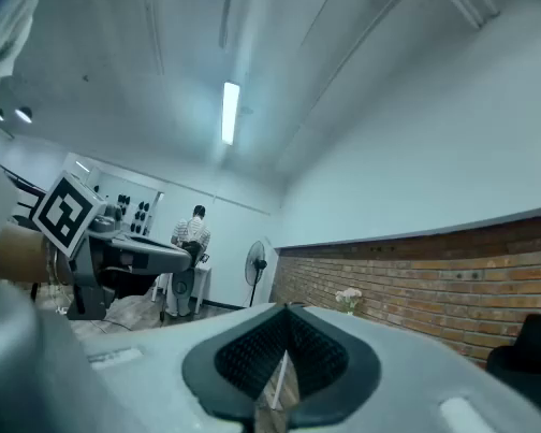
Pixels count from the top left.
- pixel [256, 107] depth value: 2.3 metres
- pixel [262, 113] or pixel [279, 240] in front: Pixel [262, 113]
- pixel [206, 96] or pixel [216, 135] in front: Pixel [206, 96]
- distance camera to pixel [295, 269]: 2.4 metres
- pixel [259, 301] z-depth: 3.1 metres
